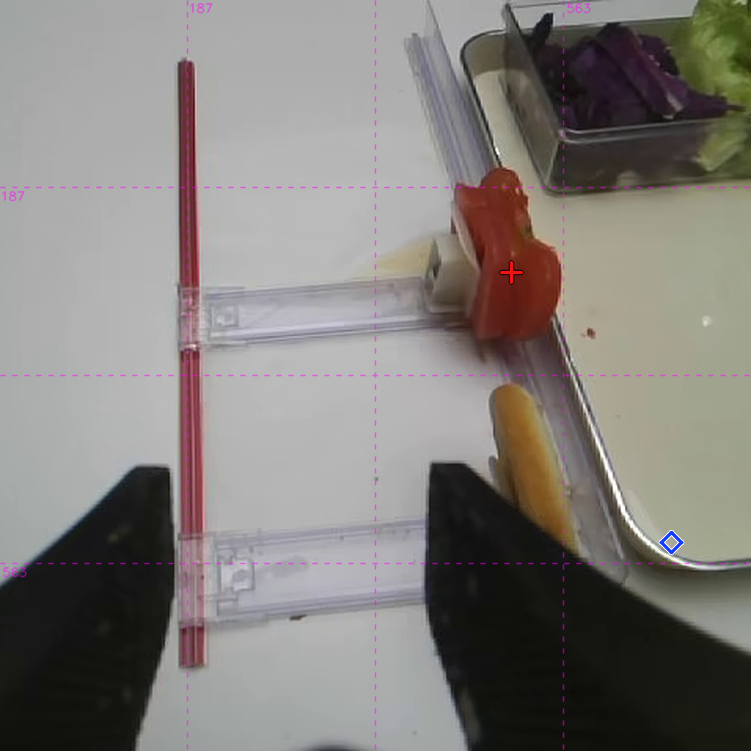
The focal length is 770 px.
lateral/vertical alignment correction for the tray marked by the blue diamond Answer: 6.5 in to the right; 5.4 in down
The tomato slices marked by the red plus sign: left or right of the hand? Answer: Right
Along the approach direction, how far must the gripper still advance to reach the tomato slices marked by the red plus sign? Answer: 9.5 in
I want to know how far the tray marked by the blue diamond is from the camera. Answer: 13.4 in
